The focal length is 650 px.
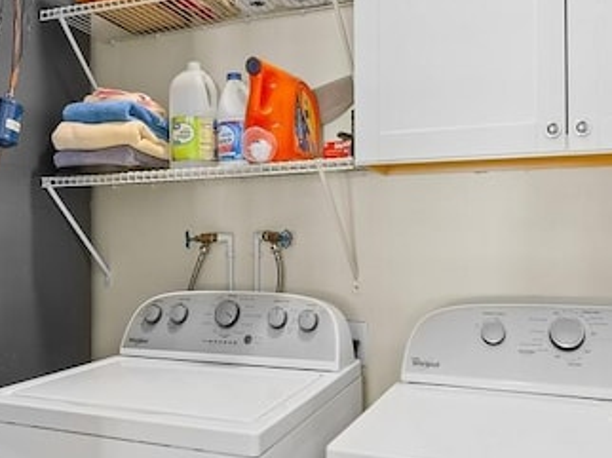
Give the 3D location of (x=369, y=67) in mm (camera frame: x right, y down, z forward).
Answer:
(145, -376, 1529)

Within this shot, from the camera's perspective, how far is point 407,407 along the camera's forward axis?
4.68 feet

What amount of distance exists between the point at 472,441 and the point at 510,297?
2.07 ft

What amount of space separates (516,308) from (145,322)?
104 cm

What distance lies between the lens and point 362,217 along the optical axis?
189 cm

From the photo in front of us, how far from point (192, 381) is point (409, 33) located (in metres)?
0.97

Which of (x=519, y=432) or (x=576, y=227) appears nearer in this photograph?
(x=519, y=432)

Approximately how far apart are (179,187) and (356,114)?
76cm

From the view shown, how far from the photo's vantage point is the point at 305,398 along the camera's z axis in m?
1.42

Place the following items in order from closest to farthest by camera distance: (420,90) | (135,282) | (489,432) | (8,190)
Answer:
1. (489,432)
2. (420,90)
3. (8,190)
4. (135,282)

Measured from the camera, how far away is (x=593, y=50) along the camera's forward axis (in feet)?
4.45

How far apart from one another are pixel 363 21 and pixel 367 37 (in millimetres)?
39

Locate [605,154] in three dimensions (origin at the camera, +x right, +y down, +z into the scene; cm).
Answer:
(65, -16, 147)

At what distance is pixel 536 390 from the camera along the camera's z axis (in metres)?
1.52

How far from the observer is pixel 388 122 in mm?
1515

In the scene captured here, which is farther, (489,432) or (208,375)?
(208,375)

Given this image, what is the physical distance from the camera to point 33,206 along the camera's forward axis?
1.89 metres

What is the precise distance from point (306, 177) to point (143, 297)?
2.24 feet

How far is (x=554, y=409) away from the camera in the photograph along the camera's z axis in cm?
141

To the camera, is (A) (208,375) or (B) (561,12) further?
(A) (208,375)

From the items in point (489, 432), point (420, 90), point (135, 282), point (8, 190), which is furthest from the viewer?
point (135, 282)

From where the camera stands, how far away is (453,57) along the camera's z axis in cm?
146

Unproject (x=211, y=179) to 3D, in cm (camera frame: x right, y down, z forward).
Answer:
(-30, -15, 203)
